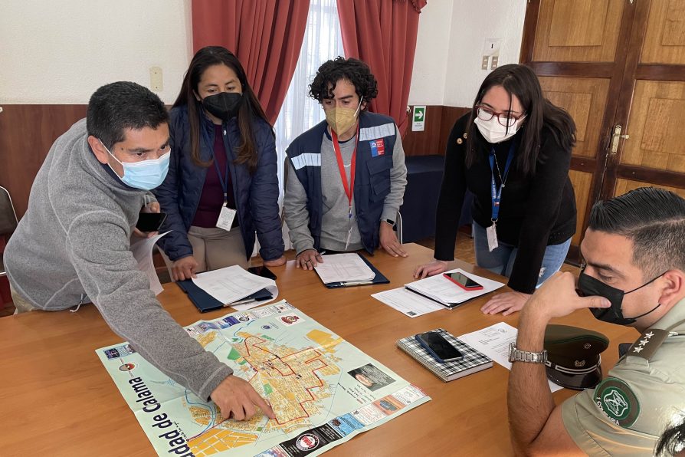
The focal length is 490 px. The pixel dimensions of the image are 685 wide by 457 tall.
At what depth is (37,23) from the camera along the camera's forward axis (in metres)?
2.85

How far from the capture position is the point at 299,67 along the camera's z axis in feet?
13.1

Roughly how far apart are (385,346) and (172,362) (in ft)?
2.00

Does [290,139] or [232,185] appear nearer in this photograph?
[232,185]

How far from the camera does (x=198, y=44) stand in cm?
336

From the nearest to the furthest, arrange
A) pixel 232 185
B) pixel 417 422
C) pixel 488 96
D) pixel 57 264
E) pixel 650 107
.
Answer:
1. pixel 417 422
2. pixel 57 264
3. pixel 488 96
4. pixel 232 185
5. pixel 650 107

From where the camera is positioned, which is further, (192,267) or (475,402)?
(192,267)

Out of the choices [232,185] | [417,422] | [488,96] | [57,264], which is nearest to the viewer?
[417,422]

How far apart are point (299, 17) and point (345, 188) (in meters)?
2.06

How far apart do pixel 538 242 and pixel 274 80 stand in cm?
264

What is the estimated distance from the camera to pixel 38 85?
2.94m

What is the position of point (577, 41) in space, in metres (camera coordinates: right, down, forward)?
(1.99, -1.59, 4.13)

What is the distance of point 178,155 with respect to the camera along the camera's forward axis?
2086mm

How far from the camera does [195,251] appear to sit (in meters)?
2.21

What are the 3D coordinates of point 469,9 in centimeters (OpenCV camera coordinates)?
(126, -218, 484)

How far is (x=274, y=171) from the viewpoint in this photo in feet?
7.37

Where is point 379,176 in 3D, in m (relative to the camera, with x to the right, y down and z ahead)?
(0.18, -0.25, 2.37)

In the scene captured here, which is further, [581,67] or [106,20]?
[581,67]

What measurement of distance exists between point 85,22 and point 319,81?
1738mm

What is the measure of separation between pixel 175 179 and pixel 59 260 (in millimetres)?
777

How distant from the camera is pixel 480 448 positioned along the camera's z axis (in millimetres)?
1051

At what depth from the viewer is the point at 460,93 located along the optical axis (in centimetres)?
504

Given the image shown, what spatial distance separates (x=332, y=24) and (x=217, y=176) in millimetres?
2495
